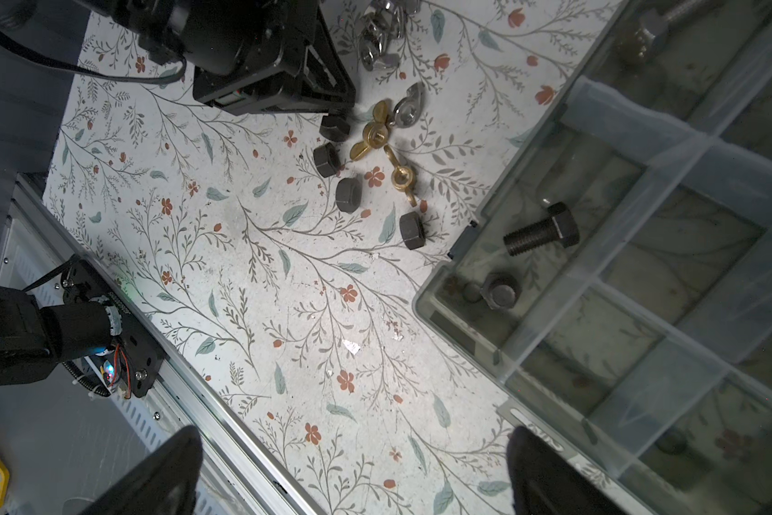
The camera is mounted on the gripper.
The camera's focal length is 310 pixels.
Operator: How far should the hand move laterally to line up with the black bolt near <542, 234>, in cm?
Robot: 11.9 cm right
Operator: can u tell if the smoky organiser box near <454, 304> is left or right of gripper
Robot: right
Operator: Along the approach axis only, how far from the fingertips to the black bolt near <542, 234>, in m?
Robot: roughly 0.117 m
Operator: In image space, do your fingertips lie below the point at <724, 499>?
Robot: no
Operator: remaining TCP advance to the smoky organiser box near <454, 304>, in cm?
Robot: roughly 13.7 cm
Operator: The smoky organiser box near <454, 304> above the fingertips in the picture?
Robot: yes
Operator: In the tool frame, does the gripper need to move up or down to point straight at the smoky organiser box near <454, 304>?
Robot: down
